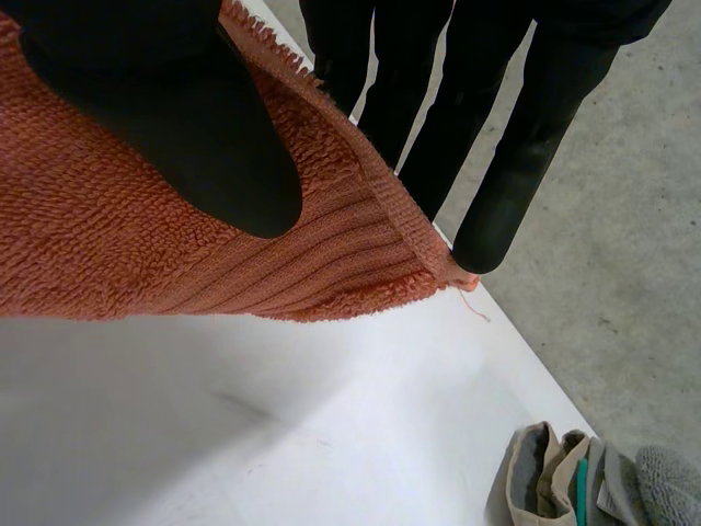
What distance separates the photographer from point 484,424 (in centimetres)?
40.4

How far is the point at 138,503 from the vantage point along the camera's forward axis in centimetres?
17.3

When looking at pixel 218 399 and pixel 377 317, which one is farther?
pixel 377 317

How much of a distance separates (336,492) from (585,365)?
0.512 m

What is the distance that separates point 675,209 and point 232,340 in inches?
22.35

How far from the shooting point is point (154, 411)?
199 mm

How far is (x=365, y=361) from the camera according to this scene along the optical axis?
334mm

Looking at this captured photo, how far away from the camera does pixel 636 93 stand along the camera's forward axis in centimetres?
53.8

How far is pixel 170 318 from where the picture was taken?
0.235 m

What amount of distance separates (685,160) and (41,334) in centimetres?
66.3

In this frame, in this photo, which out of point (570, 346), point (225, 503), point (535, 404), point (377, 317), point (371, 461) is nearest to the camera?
point (225, 503)

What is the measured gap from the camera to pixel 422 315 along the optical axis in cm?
45.1

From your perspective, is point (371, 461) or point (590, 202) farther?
point (590, 202)

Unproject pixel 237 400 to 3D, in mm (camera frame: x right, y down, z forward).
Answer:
(-59, 76, 233)

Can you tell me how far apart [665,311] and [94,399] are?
2.120ft

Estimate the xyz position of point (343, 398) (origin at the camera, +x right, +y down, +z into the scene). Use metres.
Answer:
(-0.002, 0.094, 0.292)

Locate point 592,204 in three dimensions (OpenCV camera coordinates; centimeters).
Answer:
(33.3, -7.5, 58.1)

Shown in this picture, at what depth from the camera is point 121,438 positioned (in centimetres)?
18.2

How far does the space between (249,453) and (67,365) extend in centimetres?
9.5

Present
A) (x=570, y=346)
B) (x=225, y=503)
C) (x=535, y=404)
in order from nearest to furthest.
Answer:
(x=225, y=503) < (x=535, y=404) < (x=570, y=346)

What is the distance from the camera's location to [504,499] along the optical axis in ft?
1.151

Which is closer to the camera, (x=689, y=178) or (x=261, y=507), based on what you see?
(x=261, y=507)

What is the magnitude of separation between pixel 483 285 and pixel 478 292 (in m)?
0.048
